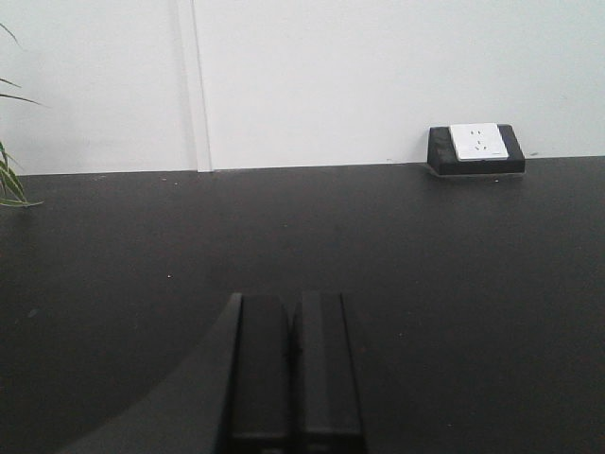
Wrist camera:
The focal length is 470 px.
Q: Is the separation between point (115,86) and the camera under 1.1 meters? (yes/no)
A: Yes.
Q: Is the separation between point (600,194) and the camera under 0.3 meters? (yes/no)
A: No.
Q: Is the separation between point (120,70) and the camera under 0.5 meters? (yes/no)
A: No.
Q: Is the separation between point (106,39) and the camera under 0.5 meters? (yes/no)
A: No.
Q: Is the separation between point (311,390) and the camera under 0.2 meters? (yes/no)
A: Yes.
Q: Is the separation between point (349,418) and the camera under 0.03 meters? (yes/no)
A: No.
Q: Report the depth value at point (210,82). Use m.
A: 0.844 meters.
